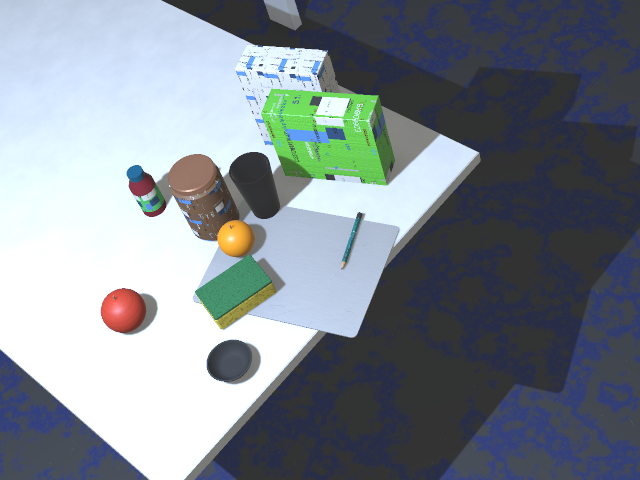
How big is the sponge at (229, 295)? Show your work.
Physical size: about 11.4 cm
Endpoints: (207, 311), (264, 272)
Size in the image = sqrt((264 - 207)^2 + (311 - 272)^2) = 69 px
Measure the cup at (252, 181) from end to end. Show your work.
Physical size: about 12.0 cm
Endpoints: (245, 153), (261, 218)
Size in the image = sqrt((261 - 245)^2 + (218 - 153)^2) = 67 px
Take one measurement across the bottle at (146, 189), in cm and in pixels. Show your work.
Physical size: about 4.6 cm
Endpoints: (134, 196), (156, 184)
Size in the image = sqrt((156 - 134)^2 + (196 - 184)^2) = 25 px
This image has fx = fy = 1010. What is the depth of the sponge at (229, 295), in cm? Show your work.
Distance = focal length * physical size / size in the image = 1010 * 11.4 / 69 = 166.9 cm
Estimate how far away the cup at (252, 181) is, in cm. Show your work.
Distance = focal length * physical size / size in the image = 1010 * 12.0 / 67 = 180.9 cm
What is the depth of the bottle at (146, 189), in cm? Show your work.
Distance = focal length * physical size / size in the image = 1010 * 4.6 / 25 = 185.8 cm
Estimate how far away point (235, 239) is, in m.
1.712
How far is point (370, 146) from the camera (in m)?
1.700
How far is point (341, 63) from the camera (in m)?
2.943
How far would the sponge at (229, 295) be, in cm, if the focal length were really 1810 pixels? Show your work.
Distance = focal length * physical size / size in the image = 1810 * 11.4 / 69 = 299.0 cm
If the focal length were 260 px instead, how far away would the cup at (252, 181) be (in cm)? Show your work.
Distance = focal length * physical size / size in the image = 260 * 12.0 / 67 = 46.6 cm
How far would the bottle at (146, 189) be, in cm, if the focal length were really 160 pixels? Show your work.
Distance = focal length * physical size / size in the image = 160 * 4.6 / 25 = 29.4 cm
